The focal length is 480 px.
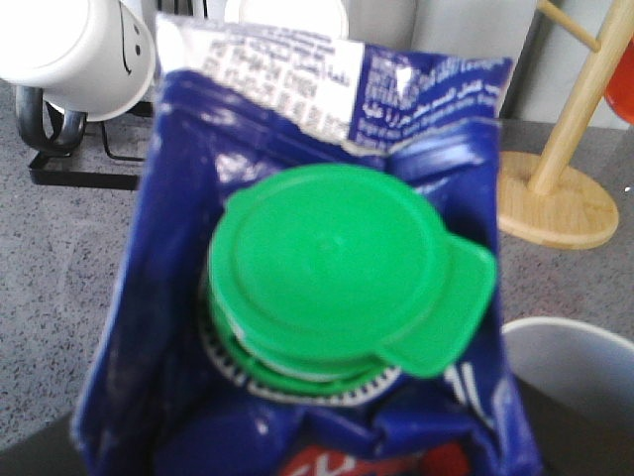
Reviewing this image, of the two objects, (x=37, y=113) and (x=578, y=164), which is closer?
(x=37, y=113)

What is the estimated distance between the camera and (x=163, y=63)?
79 millimetres

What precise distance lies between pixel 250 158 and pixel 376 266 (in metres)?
0.03

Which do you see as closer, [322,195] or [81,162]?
[322,195]

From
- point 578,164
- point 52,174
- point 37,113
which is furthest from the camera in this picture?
point 578,164

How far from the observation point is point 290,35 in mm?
84

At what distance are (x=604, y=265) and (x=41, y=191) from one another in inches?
17.25

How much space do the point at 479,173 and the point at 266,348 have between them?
42 mm

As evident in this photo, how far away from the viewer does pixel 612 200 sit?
403mm

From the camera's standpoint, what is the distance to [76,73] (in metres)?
0.29

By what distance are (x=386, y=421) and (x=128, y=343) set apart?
3.5 centimetres

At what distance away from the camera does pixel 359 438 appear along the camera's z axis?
2.53 inches

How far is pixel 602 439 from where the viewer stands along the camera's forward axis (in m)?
0.07

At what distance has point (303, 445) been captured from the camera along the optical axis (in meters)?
0.07

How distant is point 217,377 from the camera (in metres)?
0.07

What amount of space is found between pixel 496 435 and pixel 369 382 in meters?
0.02

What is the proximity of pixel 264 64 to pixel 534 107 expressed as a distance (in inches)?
20.44

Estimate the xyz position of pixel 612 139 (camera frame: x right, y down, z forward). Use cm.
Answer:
(30.8, -8.0, 51.1)

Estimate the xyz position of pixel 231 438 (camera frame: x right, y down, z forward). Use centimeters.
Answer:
(-1.1, 2.9, 6.4)

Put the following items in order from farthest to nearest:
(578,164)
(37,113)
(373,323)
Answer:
(578,164) > (37,113) > (373,323)

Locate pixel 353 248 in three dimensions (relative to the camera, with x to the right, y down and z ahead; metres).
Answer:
(0.005, 0.005, 0.068)

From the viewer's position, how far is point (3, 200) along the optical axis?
38.4 centimetres

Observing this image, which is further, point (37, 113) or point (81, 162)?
point (81, 162)
